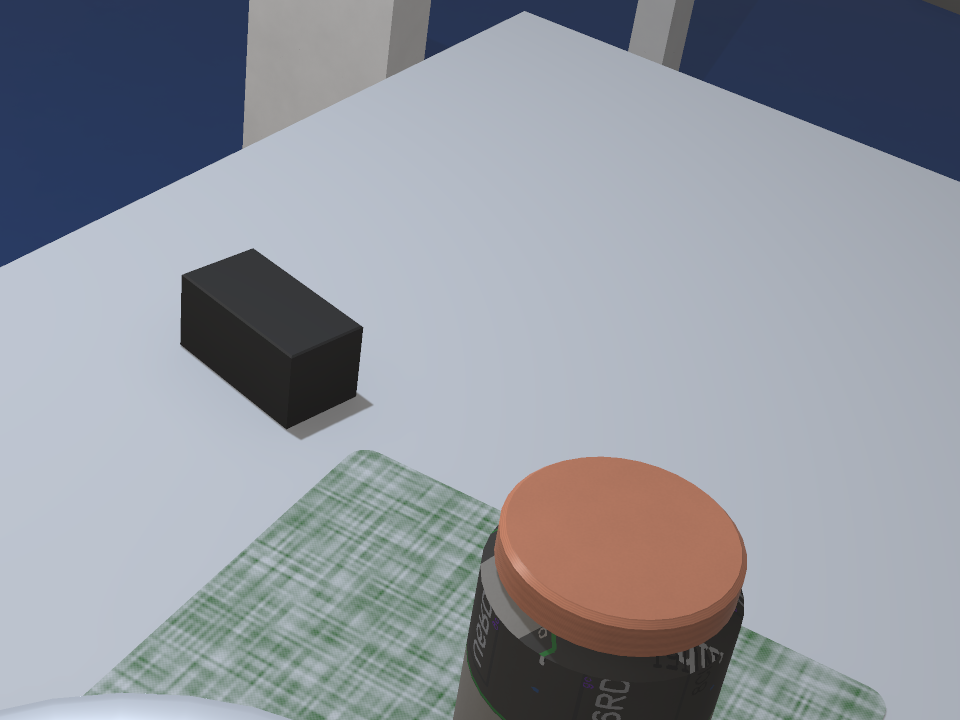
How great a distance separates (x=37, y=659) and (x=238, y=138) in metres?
1.729

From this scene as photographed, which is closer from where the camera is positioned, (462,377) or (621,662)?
(621,662)

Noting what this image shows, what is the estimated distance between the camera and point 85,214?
6.523 feet

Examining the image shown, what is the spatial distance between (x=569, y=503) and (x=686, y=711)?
0.071 meters

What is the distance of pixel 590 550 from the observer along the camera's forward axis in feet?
1.492

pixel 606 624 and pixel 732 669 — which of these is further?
pixel 732 669

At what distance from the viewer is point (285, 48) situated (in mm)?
1753

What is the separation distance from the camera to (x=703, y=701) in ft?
1.522

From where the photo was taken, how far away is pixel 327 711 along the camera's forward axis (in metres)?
0.535

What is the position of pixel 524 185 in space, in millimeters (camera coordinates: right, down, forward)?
(25, -97, 859)

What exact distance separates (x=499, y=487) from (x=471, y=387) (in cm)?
6.9

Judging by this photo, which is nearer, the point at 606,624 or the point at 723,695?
the point at 606,624

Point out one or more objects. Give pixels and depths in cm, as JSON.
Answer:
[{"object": "box", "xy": [270, 337], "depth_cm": 64.4}]

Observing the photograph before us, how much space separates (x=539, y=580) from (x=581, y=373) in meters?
0.286

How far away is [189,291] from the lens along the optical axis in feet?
2.212

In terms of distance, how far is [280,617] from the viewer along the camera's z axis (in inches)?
22.37

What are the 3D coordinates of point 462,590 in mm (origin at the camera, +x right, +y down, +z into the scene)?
(-7, 89, 592)

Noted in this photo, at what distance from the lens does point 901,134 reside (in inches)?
98.56
